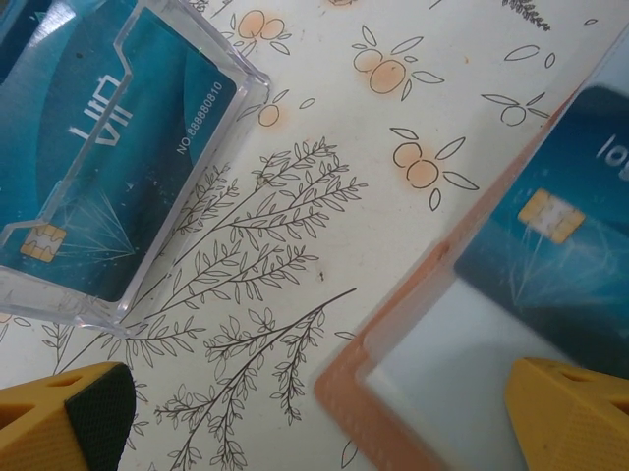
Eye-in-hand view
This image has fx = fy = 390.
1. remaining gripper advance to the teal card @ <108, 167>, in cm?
4.7 cm
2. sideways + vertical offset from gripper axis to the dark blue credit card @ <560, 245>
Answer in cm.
Right: 6.0 cm, up: 2.9 cm
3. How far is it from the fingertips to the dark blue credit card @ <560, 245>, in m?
0.068 m
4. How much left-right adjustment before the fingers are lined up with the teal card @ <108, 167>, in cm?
Left: 6.5 cm
